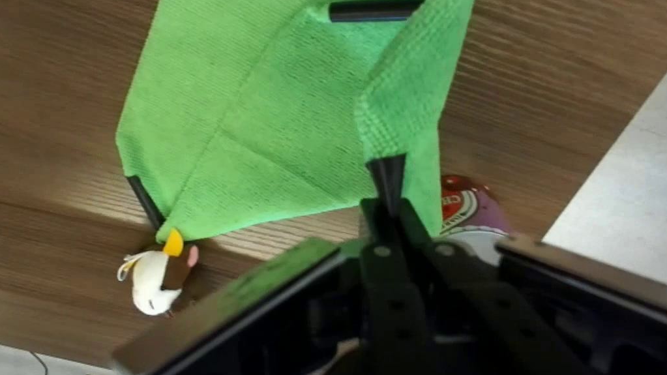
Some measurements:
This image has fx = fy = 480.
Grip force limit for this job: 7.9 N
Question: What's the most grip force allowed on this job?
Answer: 7.9 N

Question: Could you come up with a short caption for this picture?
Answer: Robot gripper handling a green cloth

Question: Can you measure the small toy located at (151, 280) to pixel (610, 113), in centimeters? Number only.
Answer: 29.3

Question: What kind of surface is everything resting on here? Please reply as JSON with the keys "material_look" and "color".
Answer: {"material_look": "wood grain", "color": "brown"}

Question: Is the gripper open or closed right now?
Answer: Closed on the cloth's black tab

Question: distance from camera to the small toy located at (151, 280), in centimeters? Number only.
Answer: 31.3

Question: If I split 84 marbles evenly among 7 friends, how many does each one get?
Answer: Each friend gets 12 marbles.

